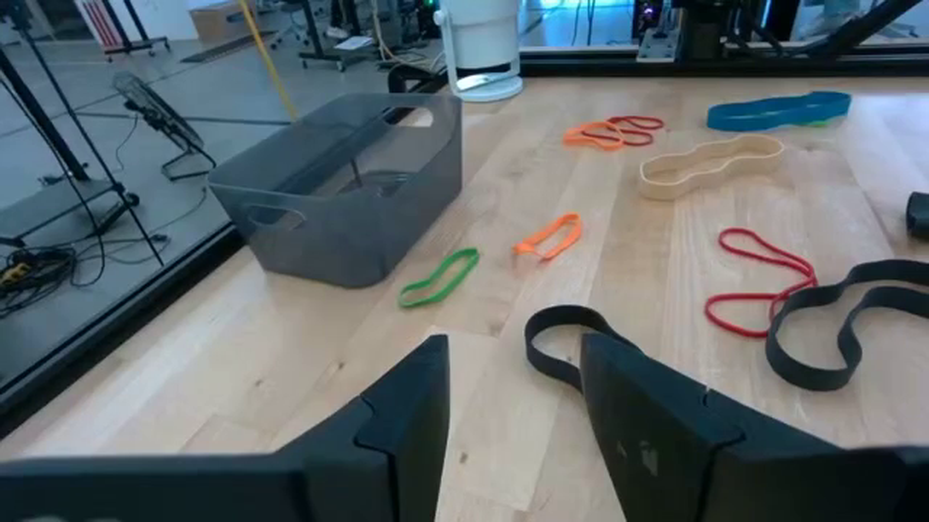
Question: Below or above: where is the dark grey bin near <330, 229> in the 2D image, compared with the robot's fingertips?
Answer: The dark grey bin near <330, 229> appears above the robot's fingertips in the 2D image.

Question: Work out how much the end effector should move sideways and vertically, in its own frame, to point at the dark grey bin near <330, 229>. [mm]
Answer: It's 104 mm left and 30 mm down in the gripper's frame.

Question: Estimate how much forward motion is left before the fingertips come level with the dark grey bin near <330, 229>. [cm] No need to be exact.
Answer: Something like 21 cm.

